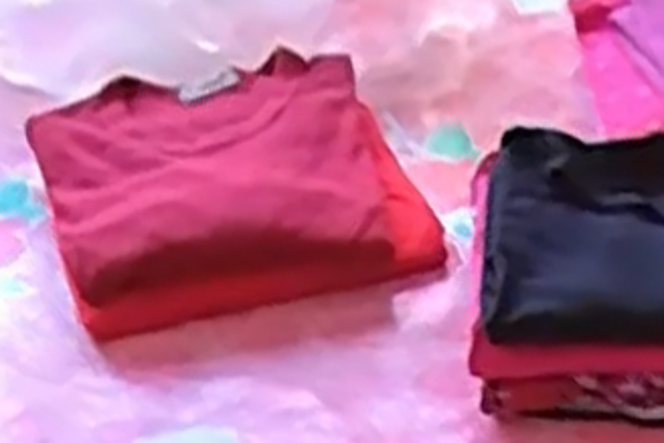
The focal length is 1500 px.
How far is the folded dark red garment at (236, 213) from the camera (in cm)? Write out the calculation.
Edges: (54, 231), (396, 157)
Physical size ~ 26.1 cm
Size in pixels = sqrt((396 - 54)**2 + (231 - 157)**2) = 350 px
Distance from the camera = focal length * physical size / size in pixels = 1500 * 26.1 / 350 = 111.9 cm
